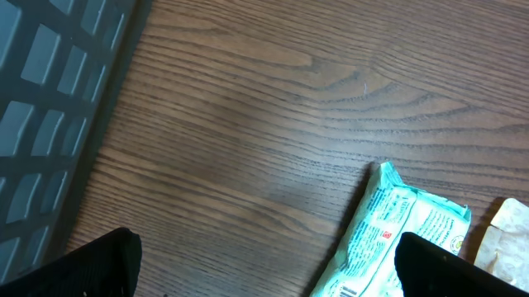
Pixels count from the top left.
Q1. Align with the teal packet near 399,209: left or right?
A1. right

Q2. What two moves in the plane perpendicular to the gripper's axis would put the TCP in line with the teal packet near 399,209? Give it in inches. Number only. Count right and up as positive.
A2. 4, -2

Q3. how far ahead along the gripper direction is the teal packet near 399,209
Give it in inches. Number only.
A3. 3

